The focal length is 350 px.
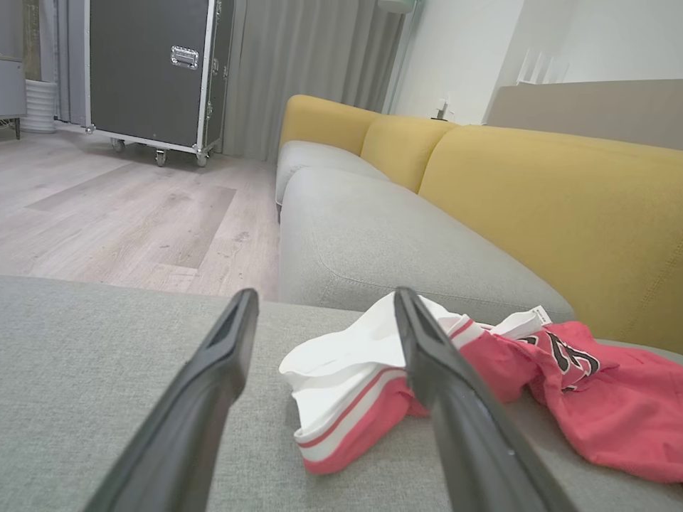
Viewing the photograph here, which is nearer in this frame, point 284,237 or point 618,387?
point 618,387

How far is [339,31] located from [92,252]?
9.914 ft

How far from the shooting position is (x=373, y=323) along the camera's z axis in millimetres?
254

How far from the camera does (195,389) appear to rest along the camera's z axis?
0.067m

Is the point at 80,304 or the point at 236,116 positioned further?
the point at 236,116

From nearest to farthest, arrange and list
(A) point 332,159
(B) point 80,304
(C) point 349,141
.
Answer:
1. (B) point 80,304
2. (A) point 332,159
3. (C) point 349,141

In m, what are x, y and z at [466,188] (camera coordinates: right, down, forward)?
(0.445, -0.243, 1.278)

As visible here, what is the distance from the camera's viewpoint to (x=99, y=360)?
23.1 centimetres

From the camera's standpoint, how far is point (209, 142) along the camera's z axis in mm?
2600

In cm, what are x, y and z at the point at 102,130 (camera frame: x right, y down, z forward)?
(-152.9, -80.9, 214.3)

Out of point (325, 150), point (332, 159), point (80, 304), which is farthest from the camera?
point (325, 150)

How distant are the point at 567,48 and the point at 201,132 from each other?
2083 millimetres

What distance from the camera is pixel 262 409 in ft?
0.732

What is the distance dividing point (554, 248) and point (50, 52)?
3.709 m

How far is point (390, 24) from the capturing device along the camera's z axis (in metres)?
3.248

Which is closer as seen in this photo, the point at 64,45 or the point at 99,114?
the point at 99,114

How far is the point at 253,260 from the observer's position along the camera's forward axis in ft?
4.312

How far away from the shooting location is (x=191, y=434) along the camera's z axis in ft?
0.195

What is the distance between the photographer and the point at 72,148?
7.289 feet

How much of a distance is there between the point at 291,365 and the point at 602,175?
0.863 metres

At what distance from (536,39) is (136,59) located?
2195 mm

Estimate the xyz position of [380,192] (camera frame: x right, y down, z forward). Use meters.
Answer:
(0.133, -0.223, 1.236)

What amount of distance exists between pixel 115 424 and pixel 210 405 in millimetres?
173
